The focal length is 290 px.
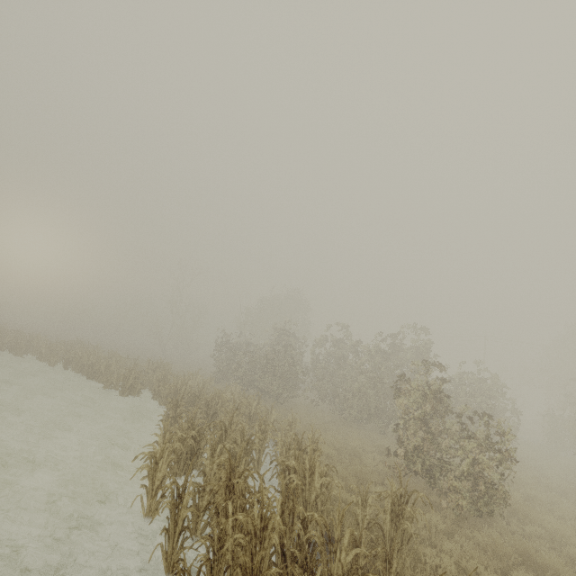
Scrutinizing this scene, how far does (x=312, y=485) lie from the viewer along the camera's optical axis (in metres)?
6.20

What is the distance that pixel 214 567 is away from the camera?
4.29 meters

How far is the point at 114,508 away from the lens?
22.8 feet

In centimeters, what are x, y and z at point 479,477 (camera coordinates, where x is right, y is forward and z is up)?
(518, 780, -513)

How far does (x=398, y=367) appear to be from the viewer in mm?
18297

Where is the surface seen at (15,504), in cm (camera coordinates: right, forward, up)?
(-623, 659, -495)

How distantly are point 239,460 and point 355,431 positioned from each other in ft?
36.5

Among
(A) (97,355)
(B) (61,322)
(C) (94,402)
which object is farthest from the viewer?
(B) (61,322)

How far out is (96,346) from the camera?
2500 centimetres

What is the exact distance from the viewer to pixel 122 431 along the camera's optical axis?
12242 millimetres

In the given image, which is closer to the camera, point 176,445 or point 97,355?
point 176,445

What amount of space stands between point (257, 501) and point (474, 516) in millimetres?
6425

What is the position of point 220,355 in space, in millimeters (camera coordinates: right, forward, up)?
(-6537, 28078, -6537)

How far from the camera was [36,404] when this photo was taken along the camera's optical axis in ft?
45.0

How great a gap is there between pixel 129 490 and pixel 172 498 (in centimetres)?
423

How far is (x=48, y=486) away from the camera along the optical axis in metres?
7.50

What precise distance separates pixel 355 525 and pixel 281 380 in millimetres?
15818

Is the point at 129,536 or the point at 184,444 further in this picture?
the point at 184,444

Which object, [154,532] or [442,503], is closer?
[154,532]

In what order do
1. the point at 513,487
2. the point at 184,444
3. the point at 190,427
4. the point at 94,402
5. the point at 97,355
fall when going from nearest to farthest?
1. the point at 184,444
2. the point at 190,427
3. the point at 513,487
4. the point at 94,402
5. the point at 97,355
